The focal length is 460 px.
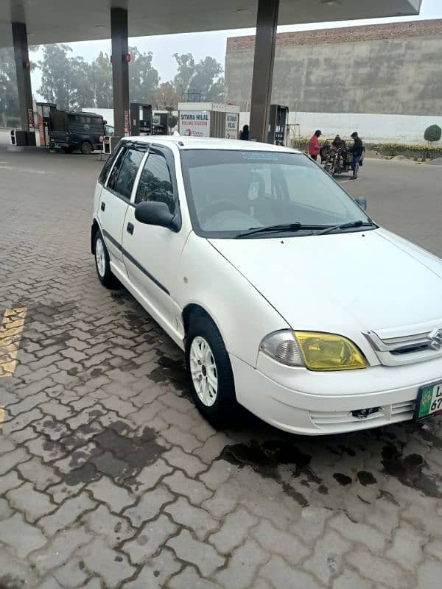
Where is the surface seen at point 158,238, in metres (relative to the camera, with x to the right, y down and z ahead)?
(-0.47, -0.42, 3.44)

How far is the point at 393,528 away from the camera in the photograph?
2266mm

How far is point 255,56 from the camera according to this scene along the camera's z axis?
1553cm

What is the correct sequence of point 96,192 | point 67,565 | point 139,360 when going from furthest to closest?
point 96,192, point 139,360, point 67,565

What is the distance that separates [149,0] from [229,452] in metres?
18.9

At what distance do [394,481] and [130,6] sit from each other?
67.3 feet

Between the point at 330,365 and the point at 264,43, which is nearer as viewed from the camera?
the point at 330,365

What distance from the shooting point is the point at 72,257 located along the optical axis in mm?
6406

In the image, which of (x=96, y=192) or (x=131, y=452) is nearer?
(x=131, y=452)

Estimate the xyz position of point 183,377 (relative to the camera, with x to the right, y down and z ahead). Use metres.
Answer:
(-0.29, 0.64, 3.52)

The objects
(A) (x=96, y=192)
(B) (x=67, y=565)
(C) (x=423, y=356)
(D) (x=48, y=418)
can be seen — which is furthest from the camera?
(A) (x=96, y=192)

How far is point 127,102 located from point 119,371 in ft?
63.8

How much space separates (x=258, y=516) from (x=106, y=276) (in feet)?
11.1

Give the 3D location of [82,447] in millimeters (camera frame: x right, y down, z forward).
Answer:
(-827, 911, 2725)

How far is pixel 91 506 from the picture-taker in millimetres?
2305

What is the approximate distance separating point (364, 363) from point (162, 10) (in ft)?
65.8

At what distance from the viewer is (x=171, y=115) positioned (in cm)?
5034

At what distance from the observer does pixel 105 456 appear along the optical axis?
266cm

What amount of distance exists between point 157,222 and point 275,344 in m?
1.35

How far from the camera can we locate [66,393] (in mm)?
3229

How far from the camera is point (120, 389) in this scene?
3.30 m

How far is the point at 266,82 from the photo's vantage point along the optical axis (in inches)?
605

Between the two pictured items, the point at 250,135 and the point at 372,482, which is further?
the point at 250,135
